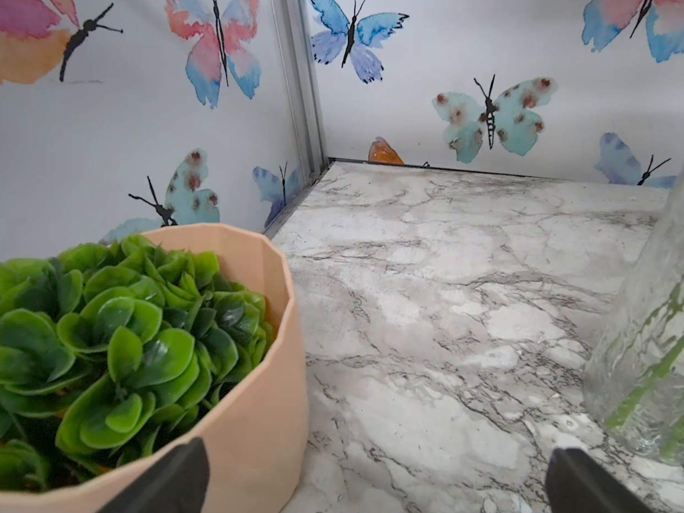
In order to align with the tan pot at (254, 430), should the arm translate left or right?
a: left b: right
a
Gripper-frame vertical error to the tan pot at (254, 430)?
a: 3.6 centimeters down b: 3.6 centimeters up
a
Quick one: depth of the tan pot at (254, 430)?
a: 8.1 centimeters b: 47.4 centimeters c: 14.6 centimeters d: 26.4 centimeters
c
